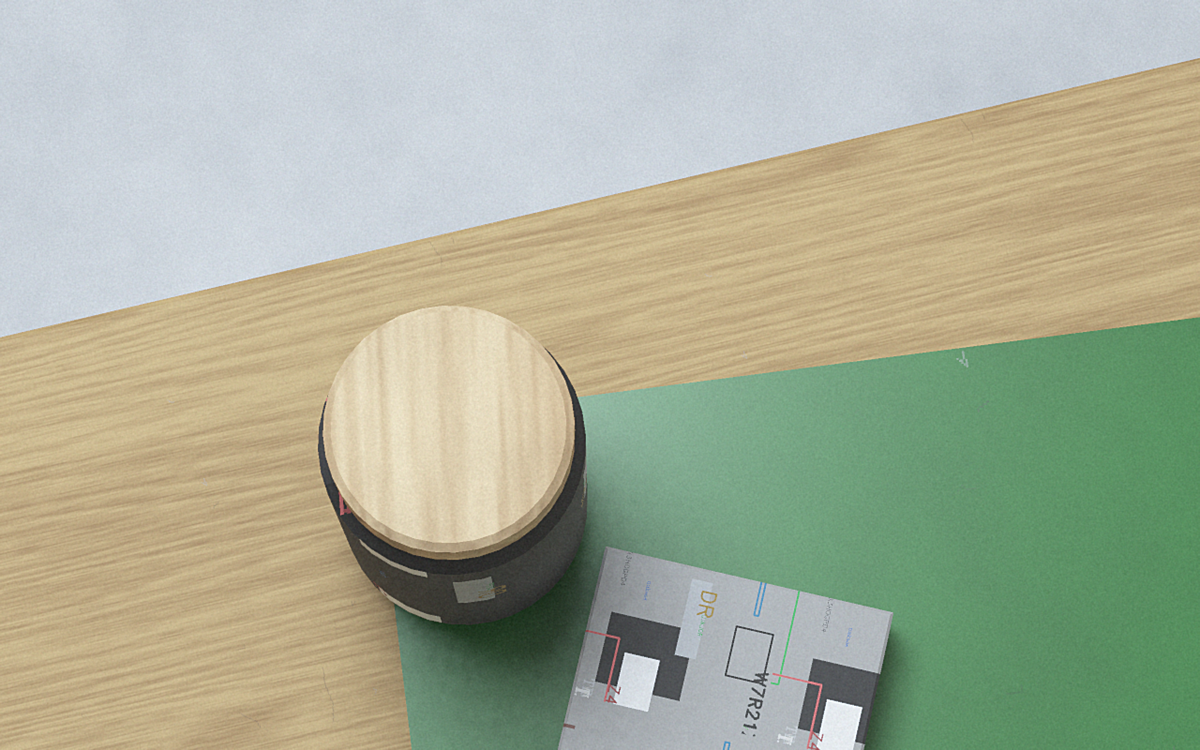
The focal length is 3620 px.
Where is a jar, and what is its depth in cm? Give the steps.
Pixel: (456, 464)
Opposite edges: (321, 468), (586, 461)
Size in the image = √((586 − 321)² + (468 − 461)²) = 265 px
Actual size ≈ 6.5 cm
Depth = focal length × actual size / size in the image = 3620 × 6.5 / 265 = 88.8 cm
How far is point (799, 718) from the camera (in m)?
0.952
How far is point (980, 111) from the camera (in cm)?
101.2
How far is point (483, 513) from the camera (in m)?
0.870
